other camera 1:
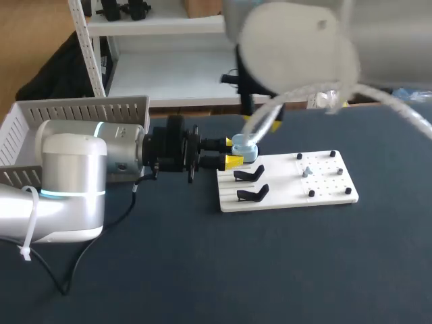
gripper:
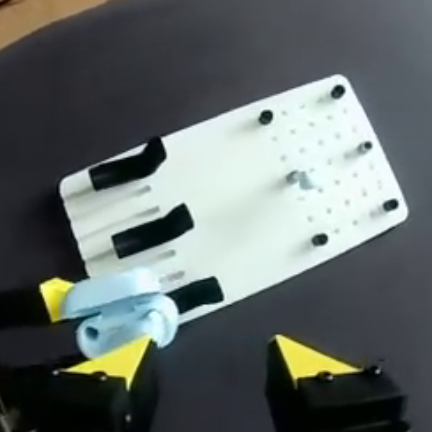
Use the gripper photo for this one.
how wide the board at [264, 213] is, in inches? 6.2 inches.
